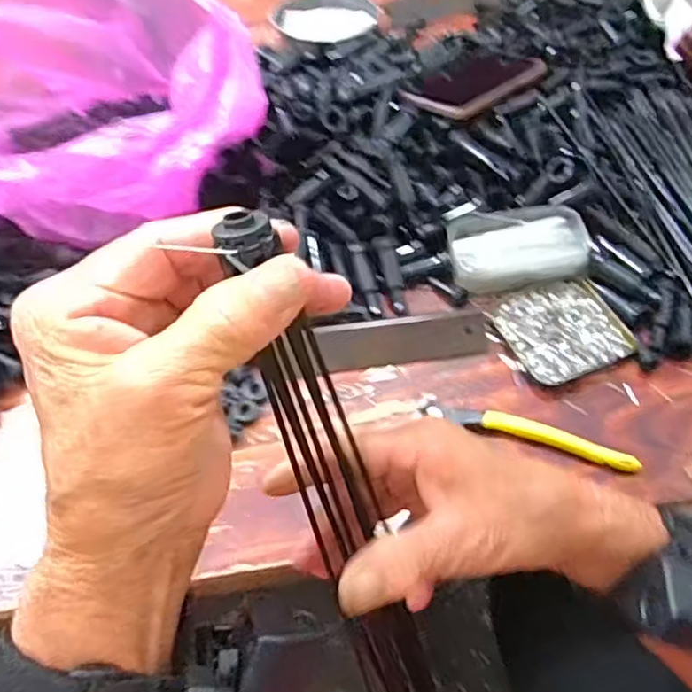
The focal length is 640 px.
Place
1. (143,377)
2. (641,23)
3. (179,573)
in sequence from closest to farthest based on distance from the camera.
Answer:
(143,377), (179,573), (641,23)

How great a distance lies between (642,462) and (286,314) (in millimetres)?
338

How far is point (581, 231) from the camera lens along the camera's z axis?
0.553 metres

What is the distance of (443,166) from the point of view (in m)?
0.594

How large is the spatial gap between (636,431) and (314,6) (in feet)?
2.217

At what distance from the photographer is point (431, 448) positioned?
0.915 feet

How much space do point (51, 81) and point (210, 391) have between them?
0.552 meters

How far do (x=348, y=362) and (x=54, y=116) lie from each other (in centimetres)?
38.2

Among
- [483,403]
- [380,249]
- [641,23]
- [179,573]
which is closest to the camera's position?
[179,573]

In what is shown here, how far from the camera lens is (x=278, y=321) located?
8.50 inches

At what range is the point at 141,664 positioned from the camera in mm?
230

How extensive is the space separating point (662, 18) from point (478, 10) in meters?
0.249

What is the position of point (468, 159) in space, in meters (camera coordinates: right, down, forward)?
(0.118, -0.173, 0.591)

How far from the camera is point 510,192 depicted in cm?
56.2

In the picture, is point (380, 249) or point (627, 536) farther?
point (380, 249)

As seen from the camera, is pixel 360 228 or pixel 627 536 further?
pixel 360 228

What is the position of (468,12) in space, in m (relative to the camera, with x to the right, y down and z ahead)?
(0.165, -0.433, 0.833)

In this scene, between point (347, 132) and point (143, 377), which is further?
point (347, 132)

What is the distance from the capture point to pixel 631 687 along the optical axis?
18.80 inches

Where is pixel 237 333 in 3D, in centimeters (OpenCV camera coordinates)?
(-3.2, -0.4, 21.0)

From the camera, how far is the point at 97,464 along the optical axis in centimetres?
20.3

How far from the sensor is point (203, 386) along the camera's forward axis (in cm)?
20.4
